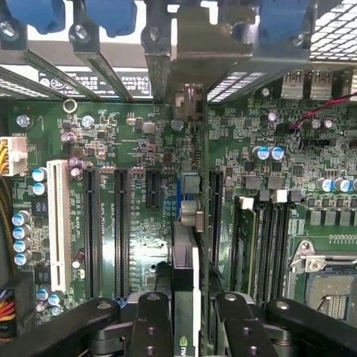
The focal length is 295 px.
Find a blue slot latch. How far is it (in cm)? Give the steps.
Pixel: (110, 15)
Edges: (91, 18), (135, 18)
Span in pixels = 135 − 91 = 44 px
Real span ≈ 1.1 cm
Depth = focal length × real span / span in pixels = 295 × 1.1 / 44 = 7.4 cm
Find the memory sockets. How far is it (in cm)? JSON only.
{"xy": [265, 230], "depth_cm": 20.3}
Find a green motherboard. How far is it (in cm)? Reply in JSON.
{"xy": [132, 132], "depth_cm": 19.2}
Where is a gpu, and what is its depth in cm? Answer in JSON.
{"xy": [184, 275], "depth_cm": 12.9}
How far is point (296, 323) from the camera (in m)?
0.090
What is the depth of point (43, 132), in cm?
19.0
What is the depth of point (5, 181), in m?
0.191
